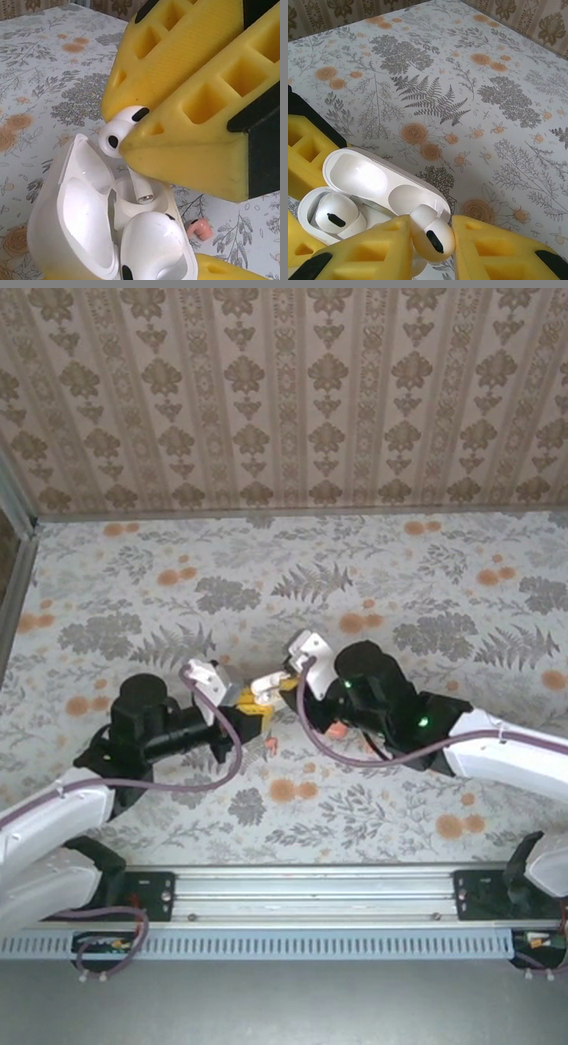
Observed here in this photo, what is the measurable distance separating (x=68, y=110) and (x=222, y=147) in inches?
14.66

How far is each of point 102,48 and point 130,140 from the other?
544 mm

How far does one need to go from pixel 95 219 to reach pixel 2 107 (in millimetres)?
379

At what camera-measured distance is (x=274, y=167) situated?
0.291ft

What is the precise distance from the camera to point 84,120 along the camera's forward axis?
41.7 cm

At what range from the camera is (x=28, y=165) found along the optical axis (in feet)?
1.102

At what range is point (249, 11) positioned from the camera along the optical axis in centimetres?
10.3

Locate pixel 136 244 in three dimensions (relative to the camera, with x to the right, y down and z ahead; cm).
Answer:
(-0.1, 2.3, 6.9)

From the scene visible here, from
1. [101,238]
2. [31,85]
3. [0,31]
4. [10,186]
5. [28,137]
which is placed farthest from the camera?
[0,31]

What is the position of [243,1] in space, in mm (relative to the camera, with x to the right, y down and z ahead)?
(33, -43, 100)

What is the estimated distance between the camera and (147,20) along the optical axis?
4.27 inches

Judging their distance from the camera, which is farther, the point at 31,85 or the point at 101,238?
the point at 31,85

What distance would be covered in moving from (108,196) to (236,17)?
7.0 cm

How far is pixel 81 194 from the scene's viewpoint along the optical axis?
0.253ft

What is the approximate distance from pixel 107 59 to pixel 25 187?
0.329 metres

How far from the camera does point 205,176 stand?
9.0 cm

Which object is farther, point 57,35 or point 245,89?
point 57,35

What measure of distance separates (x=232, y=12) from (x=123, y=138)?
5.3 cm

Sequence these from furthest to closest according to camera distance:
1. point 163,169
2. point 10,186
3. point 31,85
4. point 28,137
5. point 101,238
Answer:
point 31,85 → point 28,137 → point 10,186 → point 163,169 → point 101,238

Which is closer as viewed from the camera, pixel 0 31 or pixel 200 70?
pixel 200 70

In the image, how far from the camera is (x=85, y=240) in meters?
0.066

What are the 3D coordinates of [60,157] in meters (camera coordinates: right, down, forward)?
(-0.023, 0.005, 0.090)

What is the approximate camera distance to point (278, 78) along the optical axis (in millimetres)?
73
